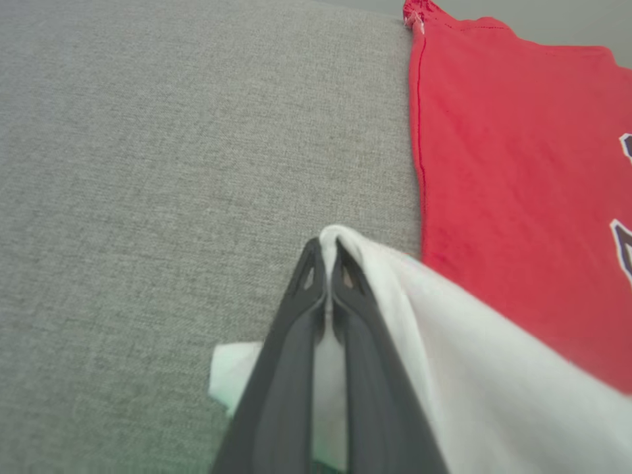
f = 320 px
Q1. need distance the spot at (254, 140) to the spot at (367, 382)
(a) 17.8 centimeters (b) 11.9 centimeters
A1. (b)

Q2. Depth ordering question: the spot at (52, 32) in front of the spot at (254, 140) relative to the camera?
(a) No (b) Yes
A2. (a)

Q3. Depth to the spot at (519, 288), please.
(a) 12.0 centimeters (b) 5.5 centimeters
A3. (a)

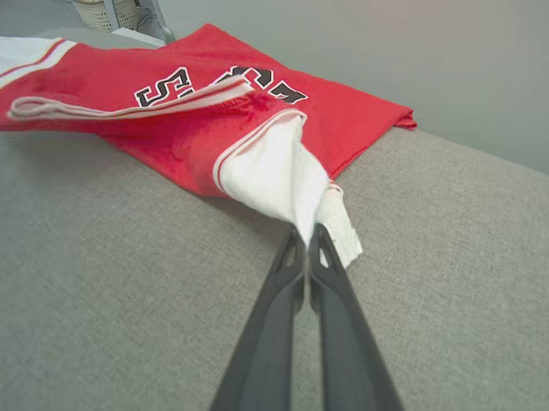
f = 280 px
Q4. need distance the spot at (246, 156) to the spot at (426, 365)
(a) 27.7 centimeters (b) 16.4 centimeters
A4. (b)

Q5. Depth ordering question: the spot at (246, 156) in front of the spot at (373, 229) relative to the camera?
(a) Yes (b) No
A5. (a)

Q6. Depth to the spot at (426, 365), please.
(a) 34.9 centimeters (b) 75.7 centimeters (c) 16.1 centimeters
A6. (c)

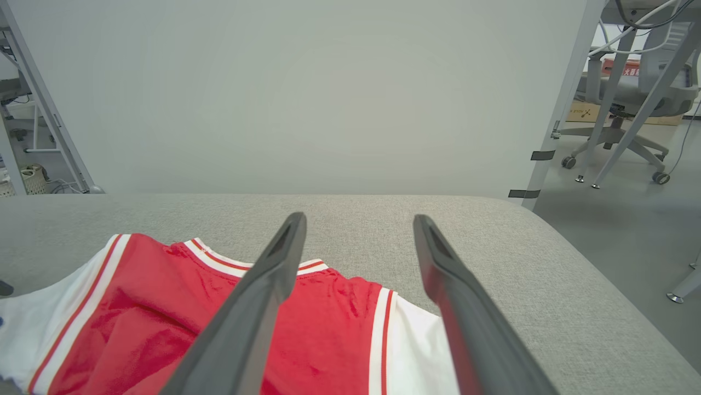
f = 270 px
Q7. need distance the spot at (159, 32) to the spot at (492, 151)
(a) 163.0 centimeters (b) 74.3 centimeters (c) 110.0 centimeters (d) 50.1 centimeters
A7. (b)

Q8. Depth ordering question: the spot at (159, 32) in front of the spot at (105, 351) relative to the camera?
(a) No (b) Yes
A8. (a)

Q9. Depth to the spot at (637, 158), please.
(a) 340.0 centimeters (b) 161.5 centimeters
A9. (b)

